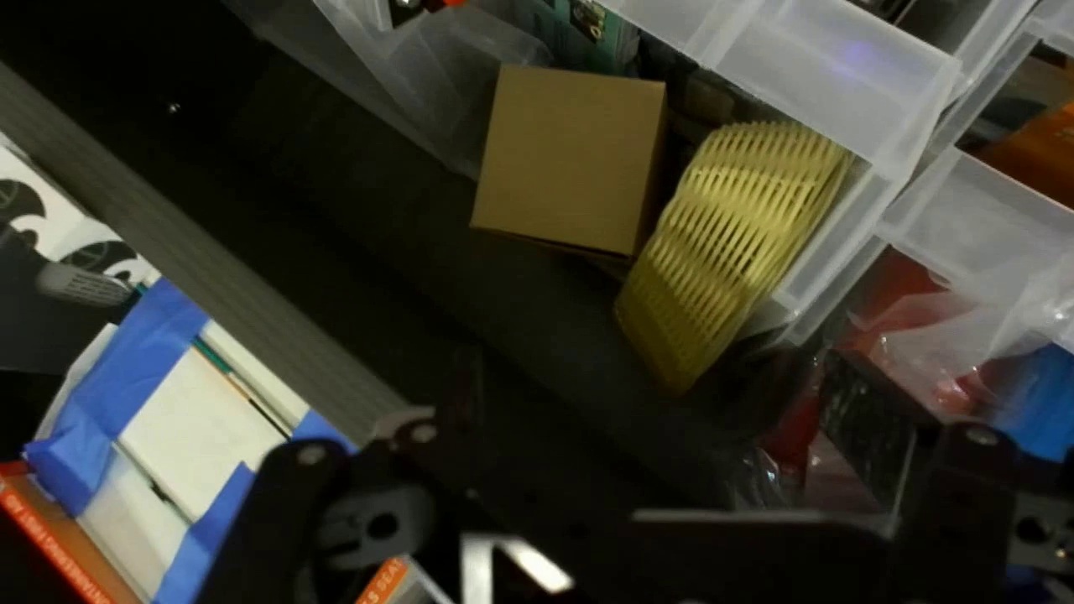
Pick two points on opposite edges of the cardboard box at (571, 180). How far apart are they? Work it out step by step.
Actual size ≈ 10.2 cm
Endpoints: (559, 245), (592, 74)
Size in the image = √((592 − 559)² + (245 − 74)²) = 174 px
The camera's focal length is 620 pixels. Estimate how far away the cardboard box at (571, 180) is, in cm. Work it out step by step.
Depth = focal length × actual size ÷ size in the image = 620 × 10.2 ÷ 174 = 36.3 cm
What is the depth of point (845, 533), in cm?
9.2
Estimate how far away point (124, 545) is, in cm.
35.2
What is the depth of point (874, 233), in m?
0.284
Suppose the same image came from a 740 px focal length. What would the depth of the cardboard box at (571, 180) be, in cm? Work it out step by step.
Depth = focal length × actual size ÷ size in the image = 740 × 10.2 ÷ 174 = 43.4 cm
